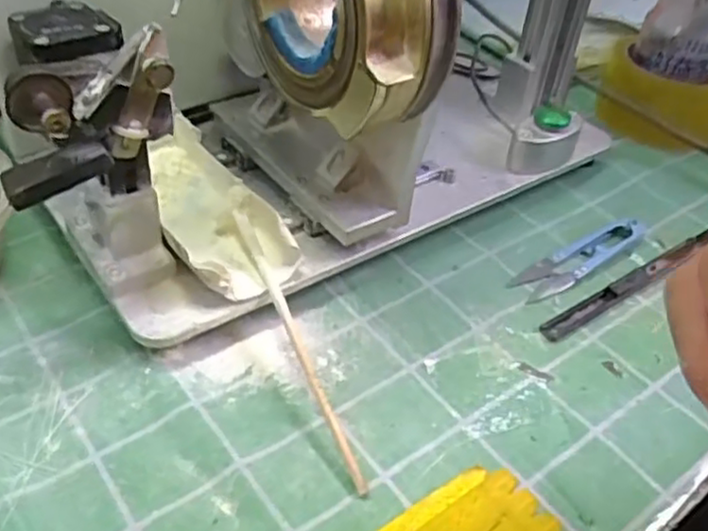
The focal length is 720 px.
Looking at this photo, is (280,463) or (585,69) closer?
(280,463)

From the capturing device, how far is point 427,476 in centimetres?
31.1

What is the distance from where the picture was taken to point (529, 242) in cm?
43.6

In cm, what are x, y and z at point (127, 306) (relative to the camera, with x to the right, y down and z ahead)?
(-10.7, 1.9, 33.8)

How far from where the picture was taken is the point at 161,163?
0.407 m

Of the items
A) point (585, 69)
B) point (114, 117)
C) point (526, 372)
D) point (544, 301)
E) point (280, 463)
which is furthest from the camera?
point (585, 69)

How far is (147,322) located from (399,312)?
0.420ft

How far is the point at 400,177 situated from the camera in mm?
369

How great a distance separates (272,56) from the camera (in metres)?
0.340

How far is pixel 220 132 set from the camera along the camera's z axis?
43.9cm

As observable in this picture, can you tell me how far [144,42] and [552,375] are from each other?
24.4 cm

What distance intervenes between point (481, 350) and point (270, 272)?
0.375 feet

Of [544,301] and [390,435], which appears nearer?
[390,435]

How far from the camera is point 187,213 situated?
0.389m

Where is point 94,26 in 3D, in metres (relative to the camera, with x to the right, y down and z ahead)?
(-0.130, -0.119, 0.356)

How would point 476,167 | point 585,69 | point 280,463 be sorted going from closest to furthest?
point 280,463 < point 476,167 < point 585,69

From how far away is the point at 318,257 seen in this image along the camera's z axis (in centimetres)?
37.9

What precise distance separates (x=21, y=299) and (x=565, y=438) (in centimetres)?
27.5

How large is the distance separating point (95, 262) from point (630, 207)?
0.338 meters

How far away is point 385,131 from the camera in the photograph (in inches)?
13.74

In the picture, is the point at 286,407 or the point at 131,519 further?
the point at 286,407

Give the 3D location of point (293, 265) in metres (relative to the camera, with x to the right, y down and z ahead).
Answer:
(-0.031, 0.000, 0.362)

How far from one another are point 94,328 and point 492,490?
0.203 m
